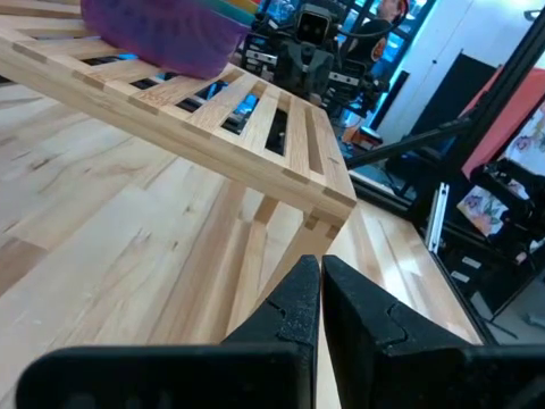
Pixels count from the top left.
I need to know if the purple bowl at <165, 33> is closer than 0.13 m to the camera. Answer yes or no.
no

At what distance from the camera does the spot at <320, 52> appear?
From where the picture was taken, the spot at <320, 52> is about 0.519 m away.

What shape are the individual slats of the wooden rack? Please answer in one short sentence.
The slats are long, narrow and rectangular.

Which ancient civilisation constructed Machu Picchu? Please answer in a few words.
The Inca civilisation

How far is the purple bowl at <165, 33> to the spot at <17, 253>?
Measured point to point, the purple bowl at <165, 33> and the spot at <17, 253> are 0.198 m apart.

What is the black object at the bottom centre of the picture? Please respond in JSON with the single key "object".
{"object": "gripper"}

Now determine: the spot at <17, 253> or the spot at <226, 197>, which is farther from the camera?
Between the spot at <17, 253> and the spot at <226, 197>, the object deeper in the scene is the spot at <226, 197>.

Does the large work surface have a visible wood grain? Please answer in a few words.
Yes, it does.

